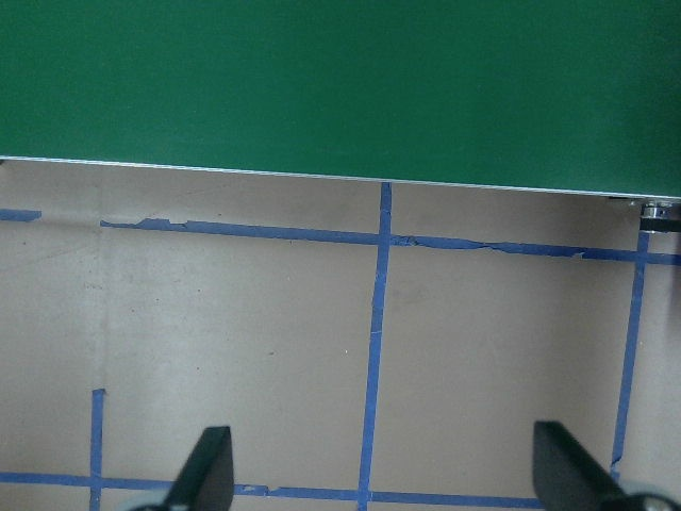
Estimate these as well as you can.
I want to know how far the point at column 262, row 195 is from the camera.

The camera is 42.8 cm from the point at column 262, row 195.

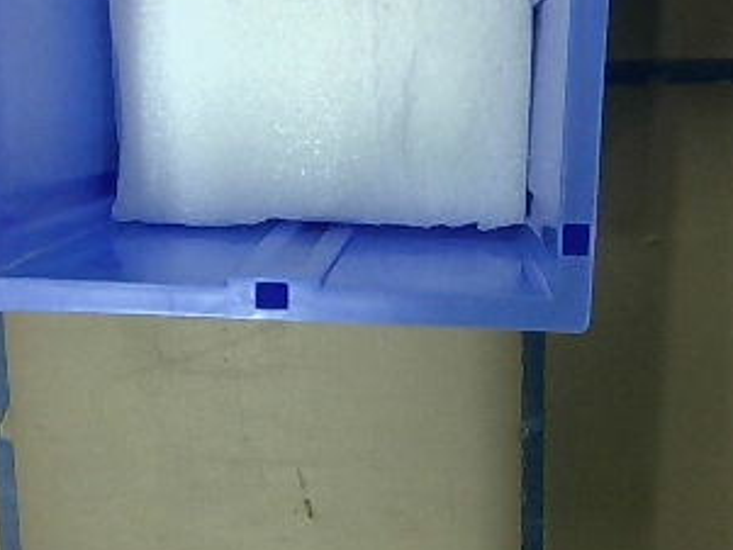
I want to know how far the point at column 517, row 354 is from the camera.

The camera is 50.0 cm from the point at column 517, row 354.

